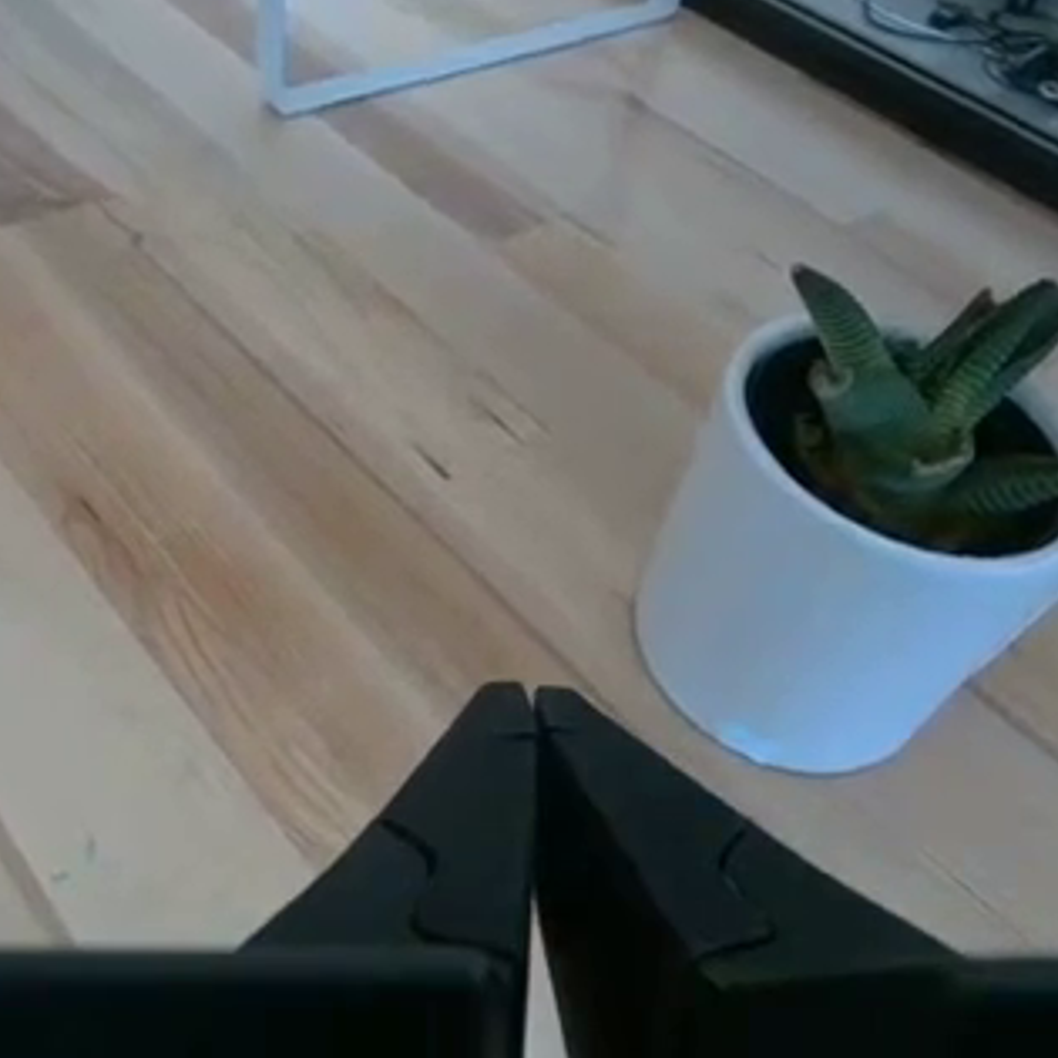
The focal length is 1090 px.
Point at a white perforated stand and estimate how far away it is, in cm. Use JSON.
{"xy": [297, 99], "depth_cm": 41.0}
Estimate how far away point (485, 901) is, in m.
0.06
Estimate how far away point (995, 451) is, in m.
0.21
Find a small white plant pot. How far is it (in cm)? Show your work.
Position in the image: (817, 626)
Opposite edges: (680, 485), (985, 662)
Span in pixels = √((985 - 680)² + (662 - 485)²) = 353 px
Actual span ≈ 6.8 cm
Depth = focal length × actual span / span in pixels = 1090 × 6.8 / 353 = 21.0 cm
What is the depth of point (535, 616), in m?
0.26
